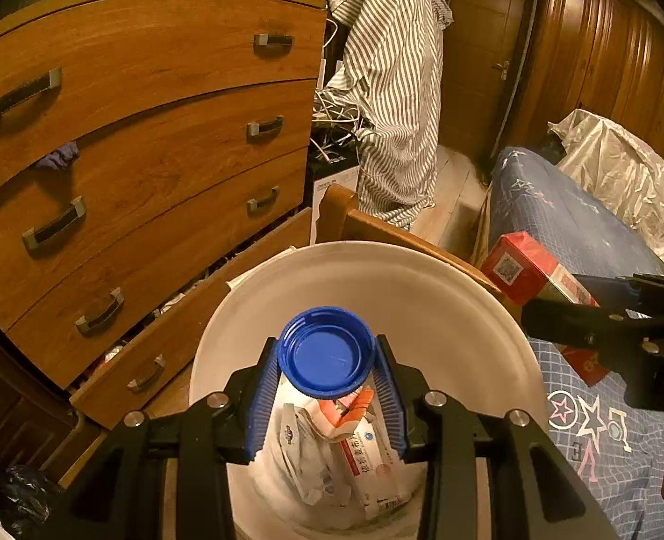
Can you tell how much farther the camera is from the spot at (497, 188) than from the spot at (443, 353)? Answer: The spot at (497, 188) is more remote from the camera than the spot at (443, 353) by 462 millimetres.
What is the distance between the camera and the spot at (308, 173)? Answer: As far as I can tell, the spot at (308, 173) is 732 millimetres from the camera.
What's the distance to the spot at (536, 230) from the camera position? Answer: The range from the camera to the spot at (536, 230) is 389 millimetres.
From the camera's point of view, is the spot at (476, 88) or the spot at (97, 168) farther away? Answer: Comparing the spot at (476, 88) and the spot at (97, 168), the more distant object is the spot at (476, 88).
If you measured straight from the spot at (308, 173) to the spot at (497, 188) with a ruler, what would you get? Answer: The segment joining the spot at (308, 173) and the spot at (497, 188) has a length of 538 millimetres.
What's the camera's distance to the spot at (134, 232)? Answer: Along the camera's viewing axis, the spot at (134, 232) is 360 millimetres out.
